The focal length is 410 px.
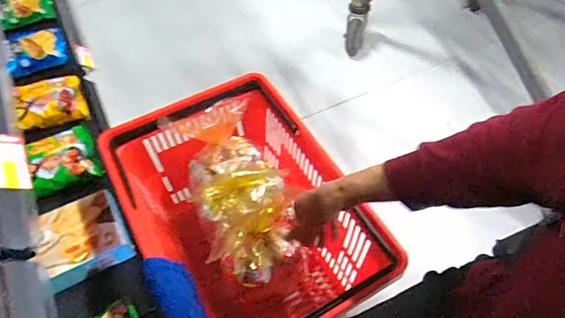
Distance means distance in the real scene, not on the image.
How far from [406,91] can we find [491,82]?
0.762ft

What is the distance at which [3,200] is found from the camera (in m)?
0.504

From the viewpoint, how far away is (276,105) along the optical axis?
0.798m

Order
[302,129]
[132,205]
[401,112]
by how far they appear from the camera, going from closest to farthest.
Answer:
[132,205], [302,129], [401,112]

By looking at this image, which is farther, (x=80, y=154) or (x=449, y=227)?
(x=80, y=154)

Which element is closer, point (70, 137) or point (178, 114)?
point (178, 114)

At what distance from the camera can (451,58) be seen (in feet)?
3.729

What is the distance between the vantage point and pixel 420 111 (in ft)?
3.588

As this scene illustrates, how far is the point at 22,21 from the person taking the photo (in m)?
1.140

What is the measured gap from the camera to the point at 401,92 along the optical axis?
109.9 cm

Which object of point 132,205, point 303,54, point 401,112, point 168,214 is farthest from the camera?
point 303,54

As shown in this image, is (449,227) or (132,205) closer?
(132,205)

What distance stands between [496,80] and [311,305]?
78.1cm

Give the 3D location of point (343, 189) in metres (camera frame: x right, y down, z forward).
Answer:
(0.081, 0.040, 0.540)

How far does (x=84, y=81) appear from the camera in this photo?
1093 millimetres

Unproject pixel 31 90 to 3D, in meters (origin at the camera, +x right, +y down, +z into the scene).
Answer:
(-0.562, -0.152, 0.970)

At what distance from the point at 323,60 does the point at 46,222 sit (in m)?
0.800

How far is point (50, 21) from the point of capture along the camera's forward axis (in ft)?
3.796

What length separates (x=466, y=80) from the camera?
110.6cm

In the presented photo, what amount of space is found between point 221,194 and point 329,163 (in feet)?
0.617

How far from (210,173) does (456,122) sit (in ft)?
2.204

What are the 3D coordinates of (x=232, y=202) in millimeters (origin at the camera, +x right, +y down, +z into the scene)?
(-86, 77, 724)

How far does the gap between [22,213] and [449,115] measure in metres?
0.965
